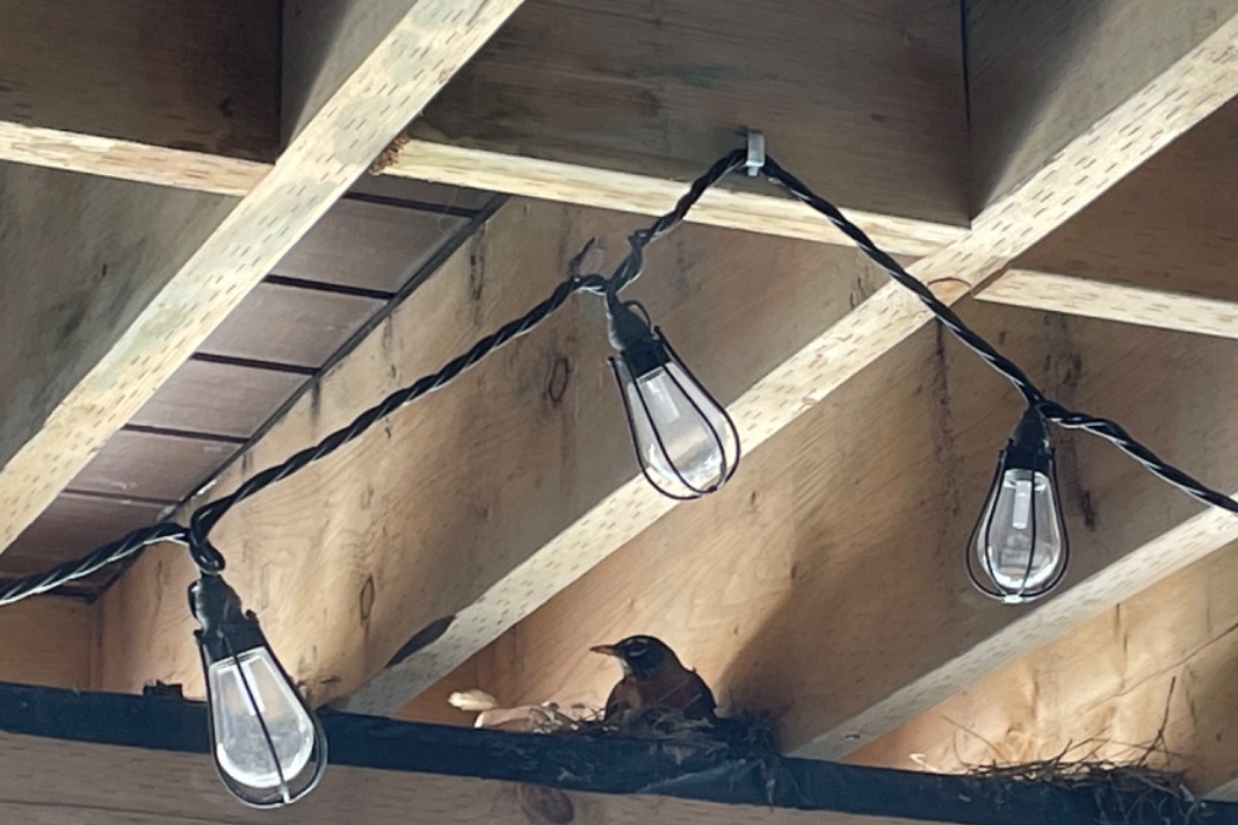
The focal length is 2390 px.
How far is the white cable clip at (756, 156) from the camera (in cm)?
151.9
